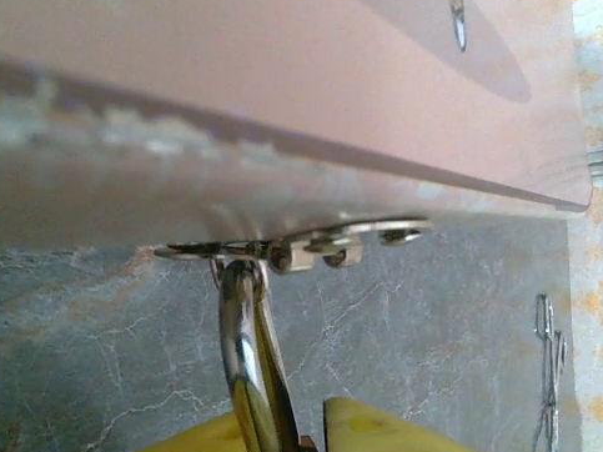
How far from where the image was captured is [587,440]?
2.067ft

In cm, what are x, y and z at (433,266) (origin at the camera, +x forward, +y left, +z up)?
(26.7, -7.2, -2.2)

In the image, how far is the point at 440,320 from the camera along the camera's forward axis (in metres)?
0.269

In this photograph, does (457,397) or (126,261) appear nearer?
(126,261)

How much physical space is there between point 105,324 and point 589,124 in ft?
2.279

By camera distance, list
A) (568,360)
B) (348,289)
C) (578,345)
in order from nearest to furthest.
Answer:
1. (348,289)
2. (568,360)
3. (578,345)

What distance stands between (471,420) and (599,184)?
57.2 cm

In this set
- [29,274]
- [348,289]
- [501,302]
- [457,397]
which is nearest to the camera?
[29,274]

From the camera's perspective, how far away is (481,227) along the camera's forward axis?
1.128 feet

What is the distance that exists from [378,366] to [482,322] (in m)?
0.150

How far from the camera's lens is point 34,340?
0.096 metres

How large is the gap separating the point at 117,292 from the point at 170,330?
0.018m

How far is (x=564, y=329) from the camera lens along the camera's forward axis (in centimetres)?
58.6

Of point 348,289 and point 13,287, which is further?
point 348,289

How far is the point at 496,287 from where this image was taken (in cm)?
36.1

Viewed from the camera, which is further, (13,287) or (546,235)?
(546,235)

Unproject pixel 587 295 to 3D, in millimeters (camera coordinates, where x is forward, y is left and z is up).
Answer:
(685, -402, -98)

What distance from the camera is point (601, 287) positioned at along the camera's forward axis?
678 mm

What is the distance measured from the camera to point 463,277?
0.306m

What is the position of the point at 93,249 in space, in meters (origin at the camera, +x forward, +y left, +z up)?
(0.109, 0.046, -0.005)

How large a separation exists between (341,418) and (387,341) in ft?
0.468

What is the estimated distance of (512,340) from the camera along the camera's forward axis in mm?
389
